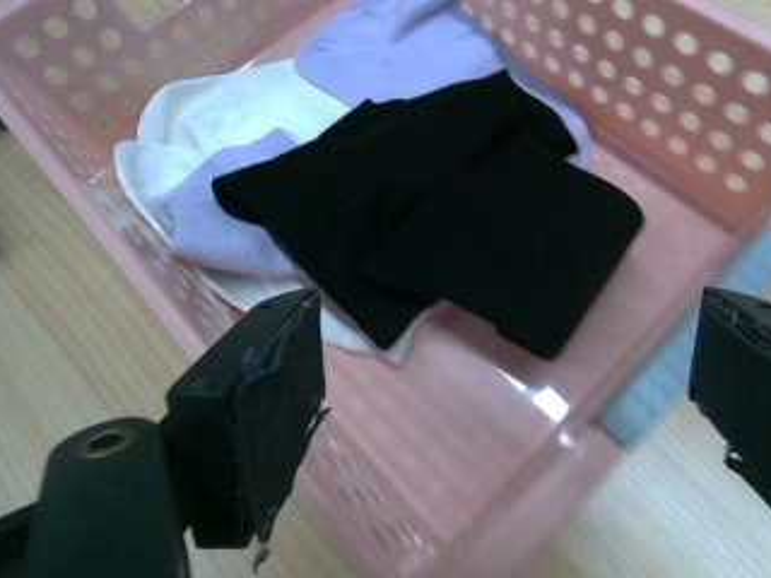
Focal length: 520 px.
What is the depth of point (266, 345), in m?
0.08
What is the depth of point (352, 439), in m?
0.22
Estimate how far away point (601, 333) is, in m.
0.23
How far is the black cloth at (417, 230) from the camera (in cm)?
22.8
